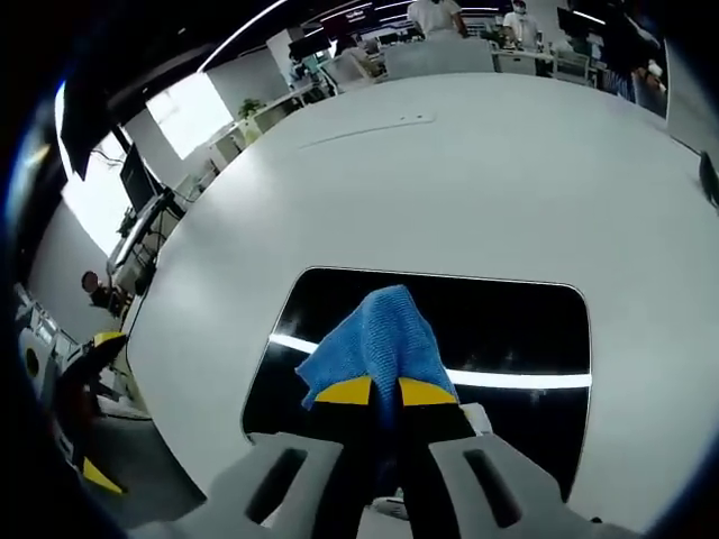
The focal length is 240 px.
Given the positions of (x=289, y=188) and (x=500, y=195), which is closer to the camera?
(x=500, y=195)

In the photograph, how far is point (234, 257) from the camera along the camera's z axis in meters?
0.286

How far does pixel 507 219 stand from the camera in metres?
0.179

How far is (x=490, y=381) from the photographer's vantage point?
112mm

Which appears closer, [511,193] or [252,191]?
[511,193]

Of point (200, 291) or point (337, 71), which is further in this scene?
point (337, 71)

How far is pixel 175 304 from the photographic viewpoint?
11.27 inches

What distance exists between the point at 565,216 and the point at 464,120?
0.888 feet

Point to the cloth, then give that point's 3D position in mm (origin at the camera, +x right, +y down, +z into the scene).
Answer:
[376,343], at (3, 34, 112)

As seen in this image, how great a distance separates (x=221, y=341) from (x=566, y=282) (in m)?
0.315

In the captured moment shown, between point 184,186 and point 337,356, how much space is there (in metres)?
4.401

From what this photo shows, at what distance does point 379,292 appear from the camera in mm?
132

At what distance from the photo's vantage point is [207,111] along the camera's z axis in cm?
285.6

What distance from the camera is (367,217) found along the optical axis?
0.238 meters

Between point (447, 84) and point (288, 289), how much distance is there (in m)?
0.754

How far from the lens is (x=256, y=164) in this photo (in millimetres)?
537

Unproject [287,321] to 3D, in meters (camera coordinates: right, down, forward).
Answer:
(-0.070, 0.040, 0.186)

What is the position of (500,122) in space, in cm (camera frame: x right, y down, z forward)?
(21.8, -25.4, 29.4)
